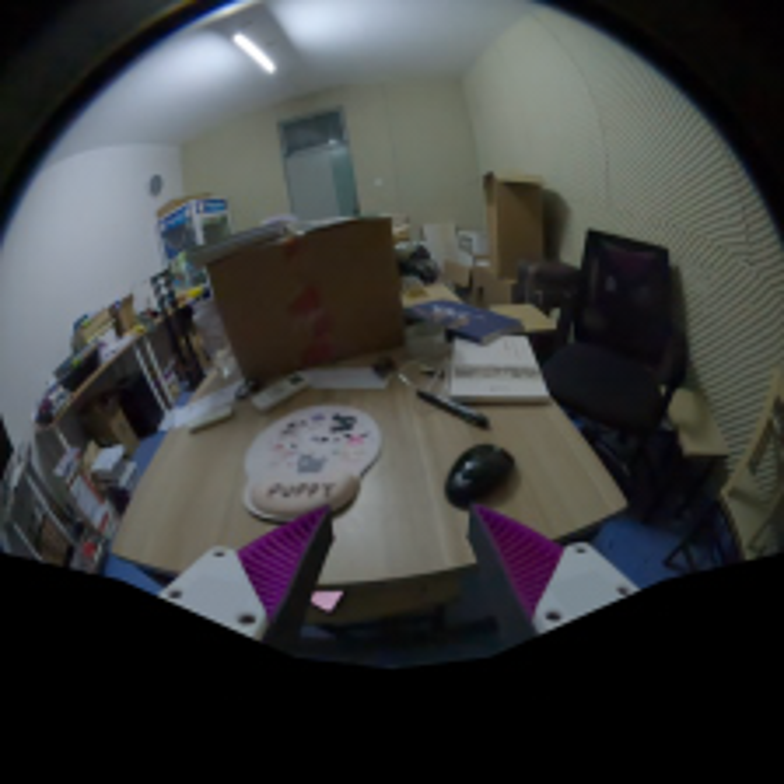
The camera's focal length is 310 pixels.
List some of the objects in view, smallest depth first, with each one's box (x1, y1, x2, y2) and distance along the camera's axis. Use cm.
black computer mouse: [444, 444, 514, 508]; 34.4 cm
white mouse pad: [242, 406, 382, 518]; 46.2 cm
black pen: [416, 388, 490, 427]; 48.9 cm
white book: [448, 336, 550, 402]; 56.3 cm
white remote control: [189, 406, 234, 430]; 58.1 cm
white remote control: [252, 374, 308, 413]; 62.2 cm
cardboard box: [206, 217, 402, 382]; 63.7 cm
blue book: [406, 301, 522, 343]; 73.7 cm
black office chair: [542, 231, 686, 469]; 99.4 cm
cardboard box: [483, 172, 542, 280]; 177.5 cm
cardboard box: [472, 266, 518, 308]; 240.6 cm
cardboard box: [441, 262, 472, 290]; 312.3 cm

